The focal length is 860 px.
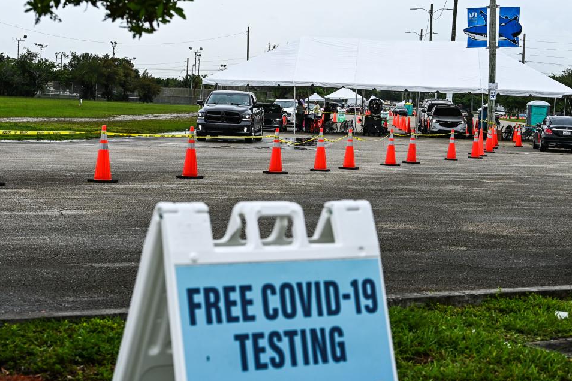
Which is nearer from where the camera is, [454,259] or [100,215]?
[454,259]

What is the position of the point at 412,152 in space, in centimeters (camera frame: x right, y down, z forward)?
(344, -103, 2322)

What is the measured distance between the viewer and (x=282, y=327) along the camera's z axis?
10.1 ft

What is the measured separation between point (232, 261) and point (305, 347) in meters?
0.41

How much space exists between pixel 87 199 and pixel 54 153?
399 inches

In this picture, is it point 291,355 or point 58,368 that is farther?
point 58,368

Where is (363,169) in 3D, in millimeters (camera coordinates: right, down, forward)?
(1806, -481, 19892)

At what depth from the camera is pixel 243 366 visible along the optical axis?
297cm

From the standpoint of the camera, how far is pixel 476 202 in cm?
1374

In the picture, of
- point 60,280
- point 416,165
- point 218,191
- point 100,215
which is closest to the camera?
point 60,280

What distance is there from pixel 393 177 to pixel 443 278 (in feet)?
35.3

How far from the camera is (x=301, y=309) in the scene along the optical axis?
123 inches

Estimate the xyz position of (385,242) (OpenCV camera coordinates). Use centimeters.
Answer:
(108, 57, 927)

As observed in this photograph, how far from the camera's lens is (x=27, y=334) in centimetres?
498

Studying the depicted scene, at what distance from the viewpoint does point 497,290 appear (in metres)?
6.65

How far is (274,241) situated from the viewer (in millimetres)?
3346

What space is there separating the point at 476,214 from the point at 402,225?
197cm

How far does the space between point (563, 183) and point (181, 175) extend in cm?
807

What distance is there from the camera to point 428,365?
187 inches

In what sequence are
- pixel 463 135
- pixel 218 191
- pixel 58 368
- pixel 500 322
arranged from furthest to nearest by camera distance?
pixel 463 135
pixel 218 191
pixel 500 322
pixel 58 368

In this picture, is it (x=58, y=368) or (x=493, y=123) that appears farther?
(x=493, y=123)

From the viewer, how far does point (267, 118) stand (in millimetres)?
43908

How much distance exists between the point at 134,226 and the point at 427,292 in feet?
14.5
